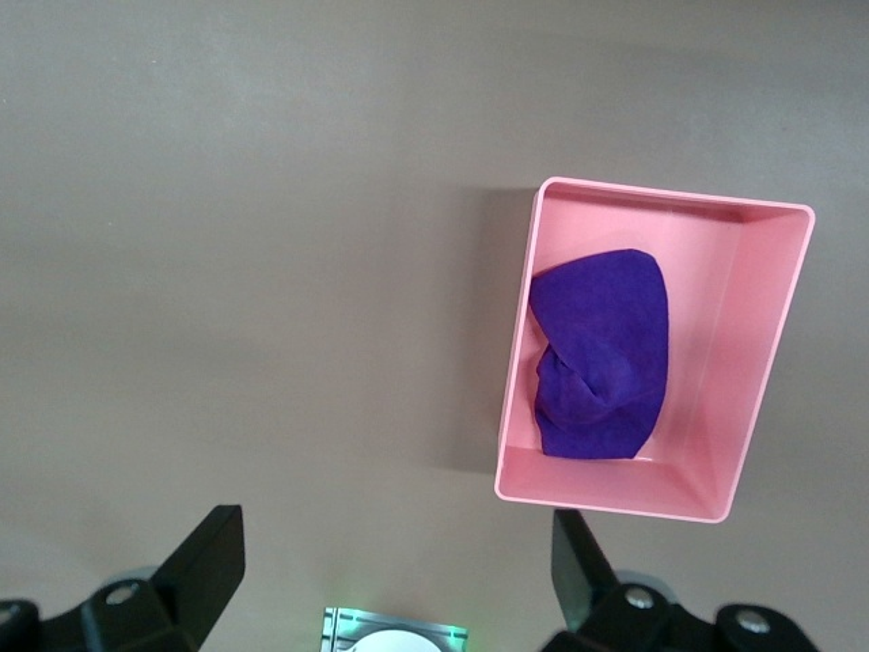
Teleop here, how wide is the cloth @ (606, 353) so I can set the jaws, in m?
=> 0.130 m.
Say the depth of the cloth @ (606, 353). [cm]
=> 55.5 cm.
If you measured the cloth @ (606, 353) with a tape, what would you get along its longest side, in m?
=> 0.238 m.
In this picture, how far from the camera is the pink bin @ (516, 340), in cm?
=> 52.0 cm.
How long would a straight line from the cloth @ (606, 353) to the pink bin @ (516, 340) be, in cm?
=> 10.7 cm.
